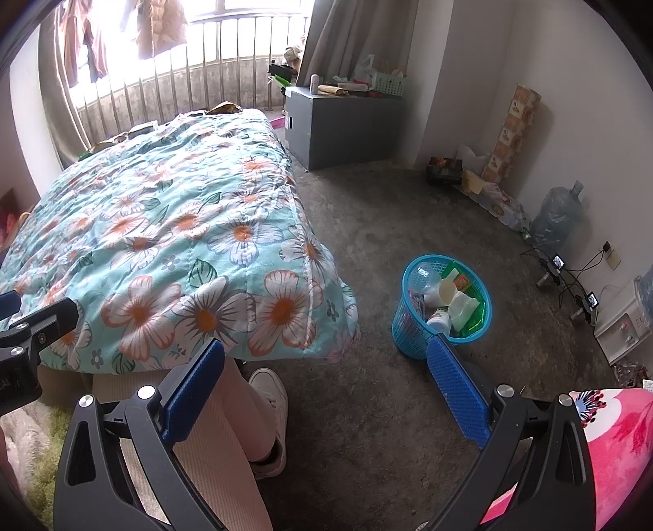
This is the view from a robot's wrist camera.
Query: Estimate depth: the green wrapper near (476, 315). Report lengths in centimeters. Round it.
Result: 57 cm.
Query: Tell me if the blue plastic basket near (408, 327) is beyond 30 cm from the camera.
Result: Yes.
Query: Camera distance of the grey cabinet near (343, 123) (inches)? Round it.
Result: 45 in.
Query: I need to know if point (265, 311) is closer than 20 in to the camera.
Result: Yes.
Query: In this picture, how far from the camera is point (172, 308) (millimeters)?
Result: 166 mm.
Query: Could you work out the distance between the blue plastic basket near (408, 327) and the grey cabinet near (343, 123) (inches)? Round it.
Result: 41 in.
